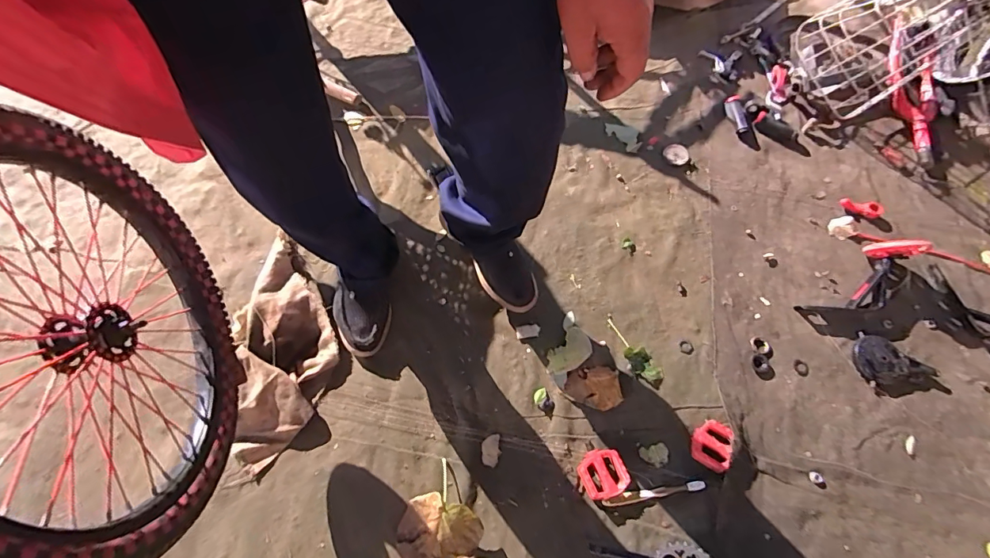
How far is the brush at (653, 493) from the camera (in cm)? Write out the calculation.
Edge pixels: (600, 503), (705, 483)
True span parallel to the image plane ≈ 18.3 cm
Span in the image = √((705 - 600)² + (503 - 483)²) = 107 px
Focal length ≈ 460 px
Depth = focal length · true span / span in the image = 460 · 18.3 / 107 = 78.7 cm
